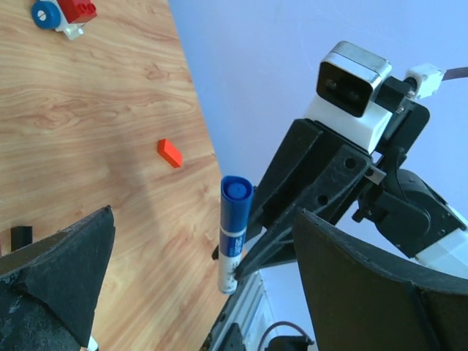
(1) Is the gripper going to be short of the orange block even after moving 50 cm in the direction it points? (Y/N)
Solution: N
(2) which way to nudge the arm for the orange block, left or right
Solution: I'd say left.
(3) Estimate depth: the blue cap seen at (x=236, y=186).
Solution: The camera is 15.1 cm from the blue cap seen at (x=236, y=186).
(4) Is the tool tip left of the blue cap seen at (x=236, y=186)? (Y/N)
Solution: Y
